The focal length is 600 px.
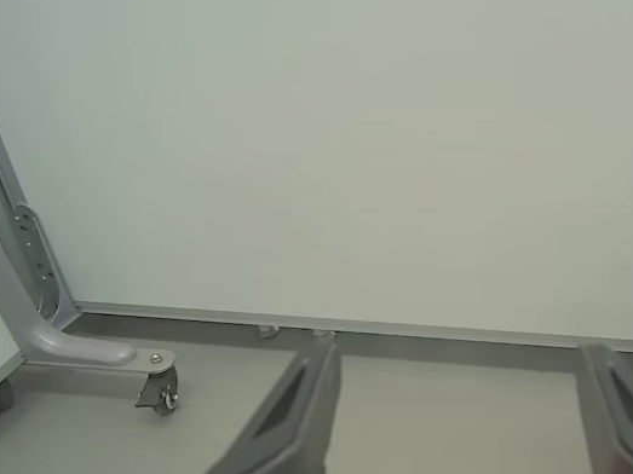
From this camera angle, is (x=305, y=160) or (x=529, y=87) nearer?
(x=529, y=87)

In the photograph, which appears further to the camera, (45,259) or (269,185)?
(45,259)

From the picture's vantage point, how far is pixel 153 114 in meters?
0.855

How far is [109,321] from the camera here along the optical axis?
1110 millimetres

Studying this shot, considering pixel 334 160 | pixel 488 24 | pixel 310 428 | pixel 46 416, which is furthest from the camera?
pixel 46 416

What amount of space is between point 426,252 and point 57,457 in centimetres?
57.6

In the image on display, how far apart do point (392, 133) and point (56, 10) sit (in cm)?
43.2

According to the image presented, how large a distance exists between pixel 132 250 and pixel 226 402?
0.878 feet

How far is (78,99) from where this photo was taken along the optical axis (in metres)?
0.886

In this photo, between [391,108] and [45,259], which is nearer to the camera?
[391,108]

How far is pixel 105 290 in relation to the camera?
1021 millimetres

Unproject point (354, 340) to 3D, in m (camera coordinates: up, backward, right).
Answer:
(-0.170, -0.989, 0.062)

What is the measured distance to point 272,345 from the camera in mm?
1017

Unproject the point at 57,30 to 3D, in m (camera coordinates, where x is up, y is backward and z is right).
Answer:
(0.245, -0.851, -0.308)

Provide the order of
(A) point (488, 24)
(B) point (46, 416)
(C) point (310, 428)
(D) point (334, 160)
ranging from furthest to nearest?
(B) point (46, 416)
(D) point (334, 160)
(A) point (488, 24)
(C) point (310, 428)

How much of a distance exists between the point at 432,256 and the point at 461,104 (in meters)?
0.200

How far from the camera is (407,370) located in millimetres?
898

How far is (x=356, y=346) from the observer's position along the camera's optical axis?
0.966 metres

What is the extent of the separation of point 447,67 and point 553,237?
0.793ft

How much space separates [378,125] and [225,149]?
21.0 centimetres

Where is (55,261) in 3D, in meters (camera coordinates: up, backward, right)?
(-0.045, -1.031, -0.403)

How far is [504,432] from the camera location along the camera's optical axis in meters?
0.736

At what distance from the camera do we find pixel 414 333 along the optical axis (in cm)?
86.1
